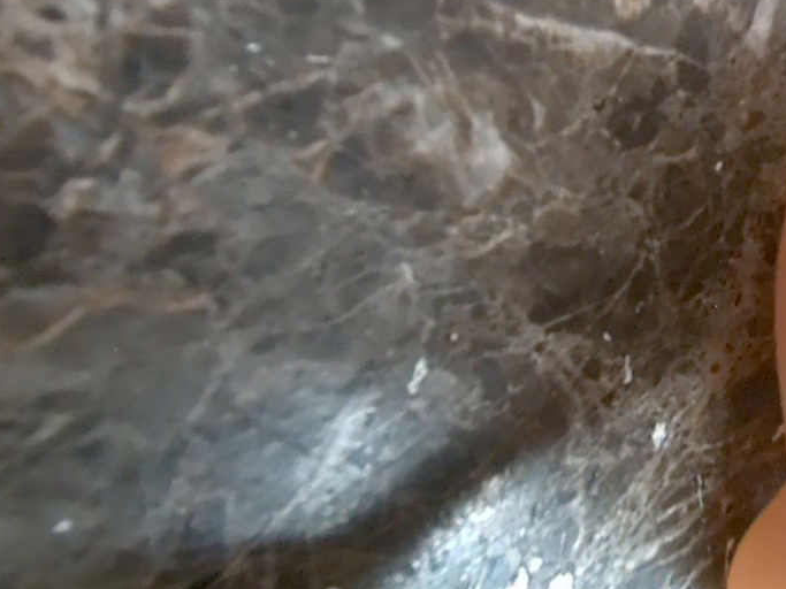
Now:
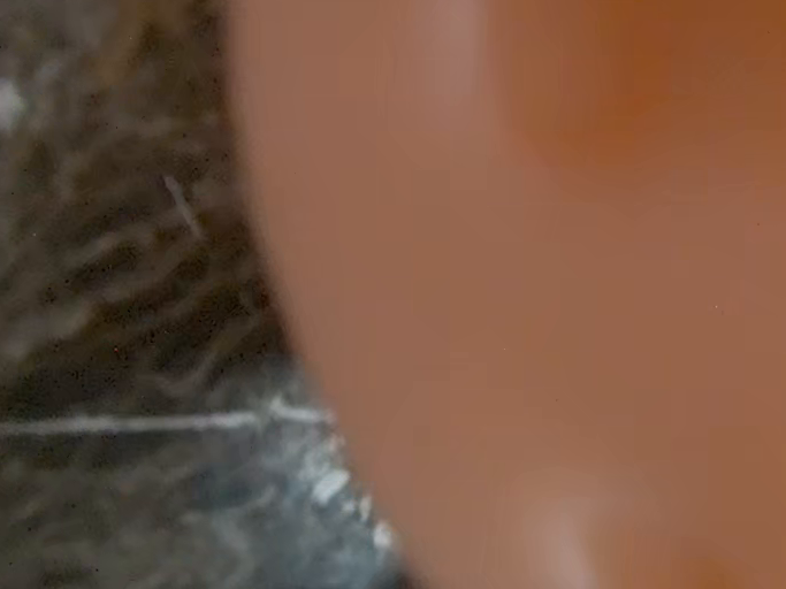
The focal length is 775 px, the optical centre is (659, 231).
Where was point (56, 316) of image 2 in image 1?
[647, 548]
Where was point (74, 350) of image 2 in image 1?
[648, 568]
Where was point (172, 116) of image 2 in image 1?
[707, 442]
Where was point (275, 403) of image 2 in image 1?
out of view
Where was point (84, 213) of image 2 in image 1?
[668, 492]
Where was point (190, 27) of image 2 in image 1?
[724, 394]
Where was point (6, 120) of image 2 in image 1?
[657, 442]
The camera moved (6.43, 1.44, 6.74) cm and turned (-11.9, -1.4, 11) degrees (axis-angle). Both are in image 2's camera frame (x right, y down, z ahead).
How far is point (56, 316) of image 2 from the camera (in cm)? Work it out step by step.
Match in image 1: (647, 548)
Lens distortion: small, but non-square pixels can throw off triangulation
Estimated depth ≈ 7.2 cm
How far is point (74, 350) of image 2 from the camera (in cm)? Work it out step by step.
Match in image 1: (648, 568)
Lens distortion: small, but non-square pixels can throw off triangulation
Estimated depth ≈ 7.3 cm
